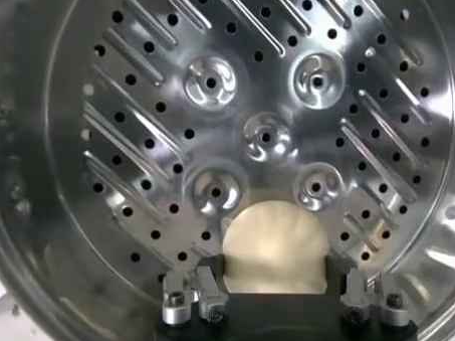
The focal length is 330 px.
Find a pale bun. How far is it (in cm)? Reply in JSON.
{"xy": [273, 249], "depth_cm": 22.6}
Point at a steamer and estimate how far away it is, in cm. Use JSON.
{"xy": [134, 149], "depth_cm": 21.6}
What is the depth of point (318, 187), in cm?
23.9
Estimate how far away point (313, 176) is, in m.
0.23
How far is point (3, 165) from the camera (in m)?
0.16
